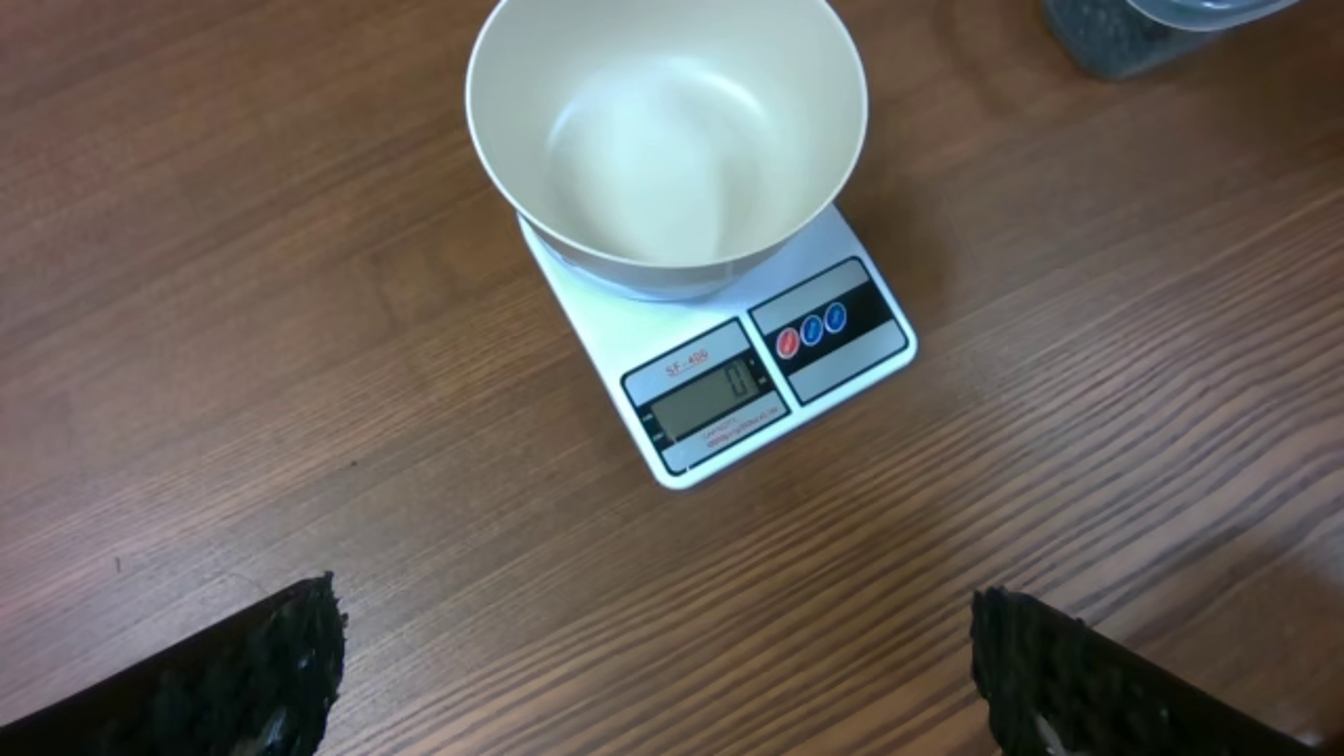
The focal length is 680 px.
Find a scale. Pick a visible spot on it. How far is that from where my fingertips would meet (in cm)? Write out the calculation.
Where the fingertips would meet: at (667, 621), depth ≈ 9.5 cm
Scale: at (725, 366), depth ≈ 33.4 cm
Forward = object depth - fingertip depth = 33.4 - 9.5 = 23.9 cm
Right of the fingertips ≈ 2.6 cm
Down from the fingertips ≈ -4.0 cm
Distance = √(forward² + right² + down²) = √(23.9² + 2.6² + (-4.0)²) = 24.4 cm
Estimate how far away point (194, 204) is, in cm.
36.9
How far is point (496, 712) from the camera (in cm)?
30.7
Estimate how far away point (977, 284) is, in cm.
37.6
